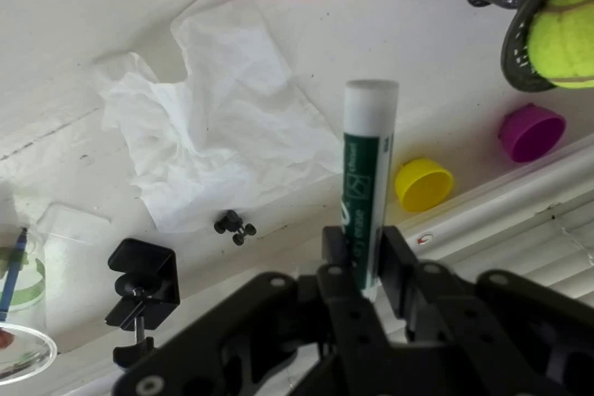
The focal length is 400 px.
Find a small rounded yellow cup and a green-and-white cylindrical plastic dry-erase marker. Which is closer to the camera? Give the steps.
Small rounded yellow cup: pixel (424, 185), depth ≈ 43.6 cm
Green-and-white cylindrical plastic dry-erase marker: pixel (369, 142), depth ≈ 13.6 cm
Comparison: 13.6 < 43.6
Closer: green-and-white cylindrical plastic dry-erase marker
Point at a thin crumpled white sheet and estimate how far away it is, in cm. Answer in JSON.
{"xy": [238, 124], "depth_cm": 33.9}
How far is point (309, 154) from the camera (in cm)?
38.8
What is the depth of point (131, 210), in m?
0.38
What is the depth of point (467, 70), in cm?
36.5
